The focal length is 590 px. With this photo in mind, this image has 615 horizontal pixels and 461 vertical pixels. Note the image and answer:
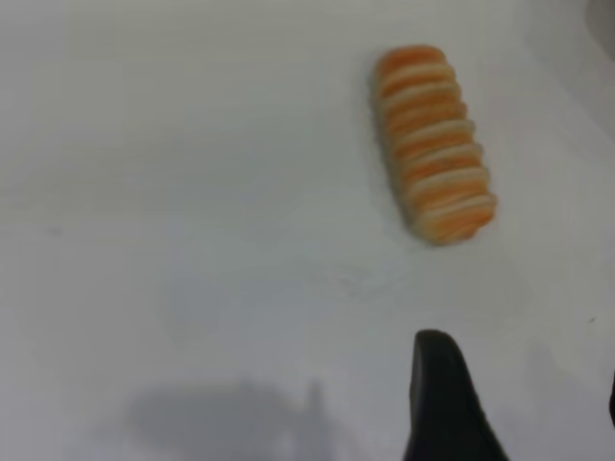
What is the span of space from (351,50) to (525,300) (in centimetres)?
21.2

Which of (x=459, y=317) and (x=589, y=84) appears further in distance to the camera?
(x=589, y=84)

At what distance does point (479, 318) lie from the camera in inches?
14.54

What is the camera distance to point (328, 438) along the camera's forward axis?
13.05 inches

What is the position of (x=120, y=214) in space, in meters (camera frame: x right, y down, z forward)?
(-0.118, -0.014, 0.361)

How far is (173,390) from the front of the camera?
1.080ft

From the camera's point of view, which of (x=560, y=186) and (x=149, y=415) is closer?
(x=149, y=415)

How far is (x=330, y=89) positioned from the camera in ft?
1.356

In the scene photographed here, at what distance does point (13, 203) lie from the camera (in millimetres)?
354

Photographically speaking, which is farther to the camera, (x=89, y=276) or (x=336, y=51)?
(x=336, y=51)

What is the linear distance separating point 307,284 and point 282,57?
16.7cm

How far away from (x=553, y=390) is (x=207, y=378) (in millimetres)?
207

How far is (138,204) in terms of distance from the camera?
1.197 ft

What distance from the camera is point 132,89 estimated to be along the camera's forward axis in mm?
391

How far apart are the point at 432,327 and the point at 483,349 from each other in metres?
0.033

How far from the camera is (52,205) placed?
35.7 cm

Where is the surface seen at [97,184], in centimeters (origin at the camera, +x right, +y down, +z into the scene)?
(-13.4, -3.2, 36.6)

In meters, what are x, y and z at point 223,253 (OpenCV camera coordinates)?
(-0.056, 0.010, 0.362)

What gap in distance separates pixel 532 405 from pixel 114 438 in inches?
9.44

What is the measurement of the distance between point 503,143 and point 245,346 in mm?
228

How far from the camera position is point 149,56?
0.401 m
